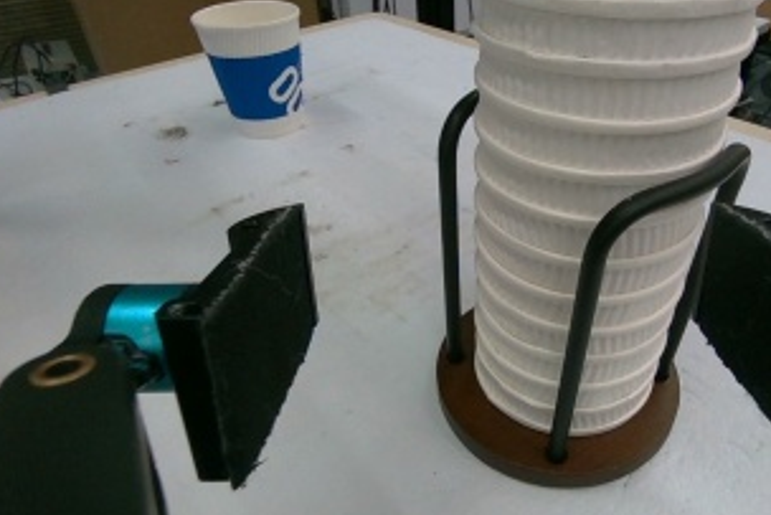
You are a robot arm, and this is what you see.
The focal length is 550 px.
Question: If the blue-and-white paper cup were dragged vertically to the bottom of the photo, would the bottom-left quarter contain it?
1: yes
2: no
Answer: 1

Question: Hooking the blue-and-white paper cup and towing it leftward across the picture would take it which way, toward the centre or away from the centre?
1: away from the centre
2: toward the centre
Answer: 1

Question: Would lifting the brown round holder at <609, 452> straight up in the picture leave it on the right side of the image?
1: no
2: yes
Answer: 2

